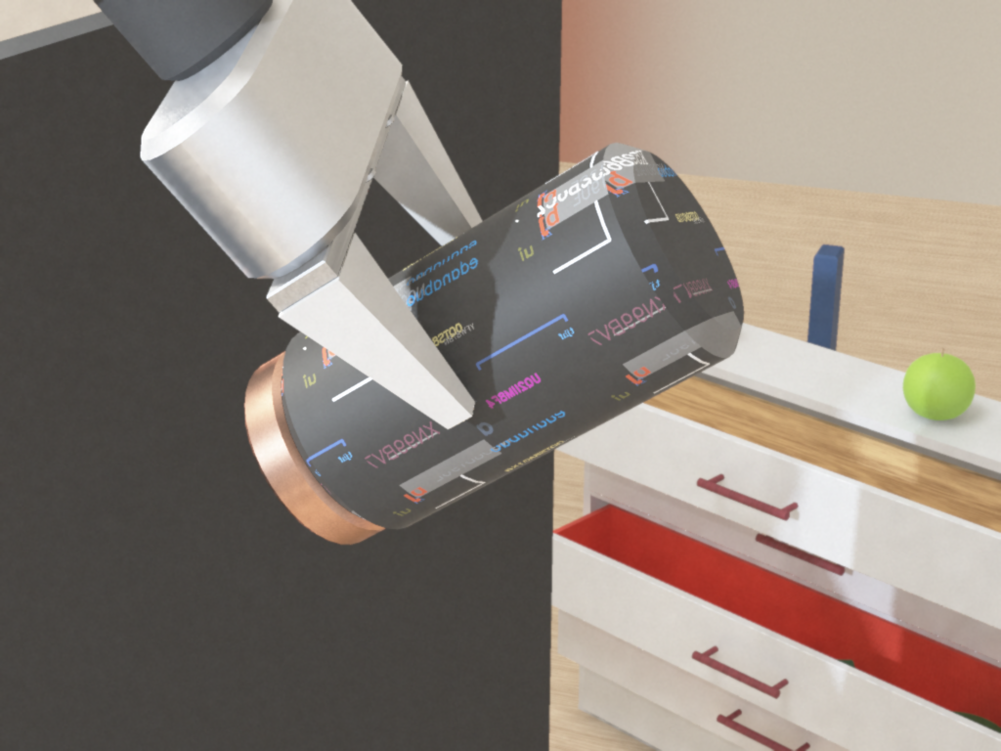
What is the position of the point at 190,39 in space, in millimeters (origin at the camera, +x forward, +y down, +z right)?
(444, -88, -82)

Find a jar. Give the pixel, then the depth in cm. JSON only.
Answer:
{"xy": [519, 338], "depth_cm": 47.2}

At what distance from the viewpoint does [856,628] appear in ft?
6.946

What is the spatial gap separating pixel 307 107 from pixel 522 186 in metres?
0.702

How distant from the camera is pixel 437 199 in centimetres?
52.8

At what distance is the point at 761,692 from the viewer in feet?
6.722

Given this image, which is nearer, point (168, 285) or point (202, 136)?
point (202, 136)

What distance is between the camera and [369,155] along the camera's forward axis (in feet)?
1.510

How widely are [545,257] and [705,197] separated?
15.191 feet

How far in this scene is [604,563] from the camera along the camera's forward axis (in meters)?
2.187

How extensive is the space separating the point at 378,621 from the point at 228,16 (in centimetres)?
60.7

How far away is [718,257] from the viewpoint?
501mm

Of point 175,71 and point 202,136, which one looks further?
point 175,71

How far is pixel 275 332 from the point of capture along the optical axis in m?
0.824

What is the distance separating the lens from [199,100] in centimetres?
42.3

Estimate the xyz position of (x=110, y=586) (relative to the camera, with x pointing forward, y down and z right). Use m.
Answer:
(0.712, 0.089, -0.164)

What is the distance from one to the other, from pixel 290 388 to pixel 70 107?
0.195m

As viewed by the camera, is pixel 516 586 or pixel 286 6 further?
pixel 516 586
